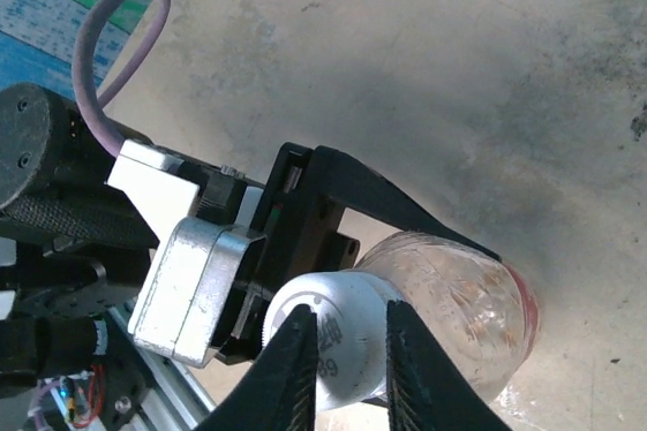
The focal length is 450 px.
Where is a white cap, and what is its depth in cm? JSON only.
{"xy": [346, 334], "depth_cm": 9.7}
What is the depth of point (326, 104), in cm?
44.0
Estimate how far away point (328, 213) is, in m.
0.193
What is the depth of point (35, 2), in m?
0.569
